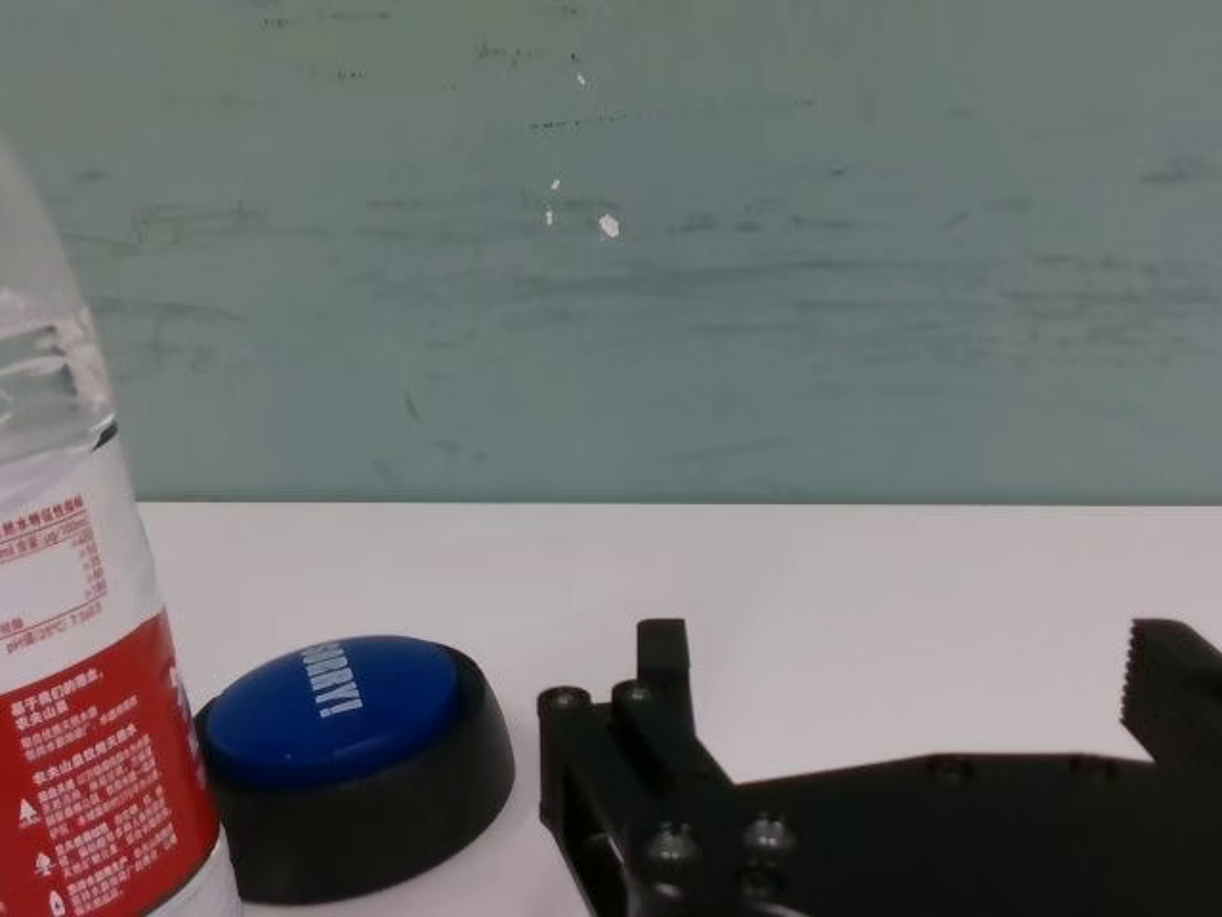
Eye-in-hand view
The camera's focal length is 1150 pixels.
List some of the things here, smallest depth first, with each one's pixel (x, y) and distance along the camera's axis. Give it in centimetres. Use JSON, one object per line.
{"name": "plastic water bottle", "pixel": [105, 807], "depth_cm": 21.2}
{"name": "blue push button", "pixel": [329, 713], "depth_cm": 28.7}

